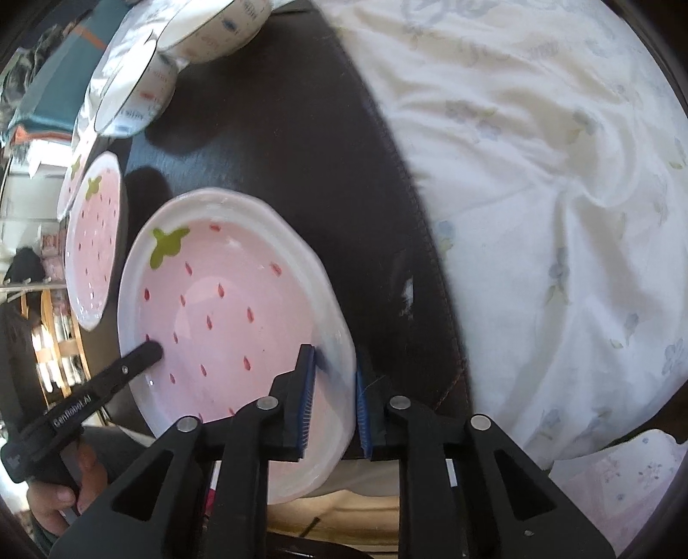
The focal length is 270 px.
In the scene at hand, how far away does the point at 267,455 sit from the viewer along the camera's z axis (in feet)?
0.200

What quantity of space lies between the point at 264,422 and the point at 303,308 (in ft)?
0.224

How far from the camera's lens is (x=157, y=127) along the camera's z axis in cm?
19.4

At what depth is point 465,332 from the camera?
4.56 inches

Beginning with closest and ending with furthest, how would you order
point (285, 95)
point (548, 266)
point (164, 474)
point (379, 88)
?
point (164, 474) → point (548, 266) → point (379, 88) → point (285, 95)

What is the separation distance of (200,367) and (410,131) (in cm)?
19.9

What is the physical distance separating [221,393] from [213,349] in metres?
0.030

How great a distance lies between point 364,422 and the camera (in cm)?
7.1

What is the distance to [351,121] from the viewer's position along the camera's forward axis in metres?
0.132

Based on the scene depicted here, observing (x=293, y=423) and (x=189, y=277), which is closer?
(x=293, y=423)

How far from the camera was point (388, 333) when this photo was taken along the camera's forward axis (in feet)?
0.423

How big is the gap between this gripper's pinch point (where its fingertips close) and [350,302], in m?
0.030

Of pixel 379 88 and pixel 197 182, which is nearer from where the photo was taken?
pixel 379 88

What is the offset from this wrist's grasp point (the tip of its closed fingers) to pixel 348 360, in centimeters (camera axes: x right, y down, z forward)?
(0.5, -0.7, -2.6)

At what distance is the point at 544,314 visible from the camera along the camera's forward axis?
9.9 cm

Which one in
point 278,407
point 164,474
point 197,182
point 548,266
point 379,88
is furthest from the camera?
point 197,182

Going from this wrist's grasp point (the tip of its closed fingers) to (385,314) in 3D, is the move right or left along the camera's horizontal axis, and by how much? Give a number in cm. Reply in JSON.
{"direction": "right", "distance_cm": 2.5}

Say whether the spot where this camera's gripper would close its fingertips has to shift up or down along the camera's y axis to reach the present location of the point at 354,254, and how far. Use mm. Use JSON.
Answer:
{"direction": "up", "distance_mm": 53}

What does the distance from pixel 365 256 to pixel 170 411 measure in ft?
0.603

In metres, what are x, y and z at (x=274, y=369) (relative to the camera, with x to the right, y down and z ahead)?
(-0.033, 0.047, 0.141)

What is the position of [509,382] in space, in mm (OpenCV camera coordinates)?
(89, 49, 106)

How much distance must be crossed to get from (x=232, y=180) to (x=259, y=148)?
2.8 centimetres

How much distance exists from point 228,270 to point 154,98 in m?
0.197

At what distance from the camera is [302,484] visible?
0.103m

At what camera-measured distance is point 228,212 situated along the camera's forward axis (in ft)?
0.416

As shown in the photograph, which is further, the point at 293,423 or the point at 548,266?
the point at 548,266

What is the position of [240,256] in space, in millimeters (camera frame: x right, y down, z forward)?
(-52, -16, 142)
